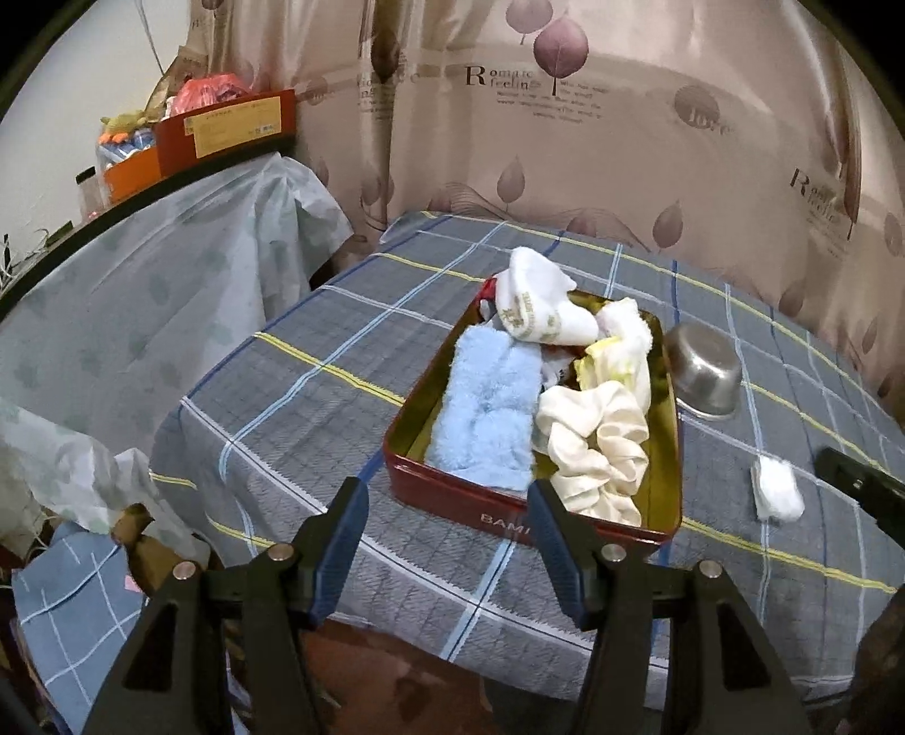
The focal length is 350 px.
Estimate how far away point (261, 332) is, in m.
0.342
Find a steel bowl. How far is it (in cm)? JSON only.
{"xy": [705, 371], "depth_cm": 26.5}
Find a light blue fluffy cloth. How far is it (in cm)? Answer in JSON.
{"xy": [486, 412], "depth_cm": 21.2}
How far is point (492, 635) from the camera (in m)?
0.155
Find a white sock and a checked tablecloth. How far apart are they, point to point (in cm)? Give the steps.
White sock: pixel (538, 308), depth ≈ 21.0 cm
Checked tablecloth: pixel (317, 396), depth ≈ 27.8 cm
Difference in the image plane ≈ 17.6 cm
Depth difference = 27.8 − 21.0 = 6.8 cm
Distance = √(difference in the image plane² + depth difference²) = √(17.6² + 6.8²) = 18.9 cm
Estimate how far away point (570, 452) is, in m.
0.193
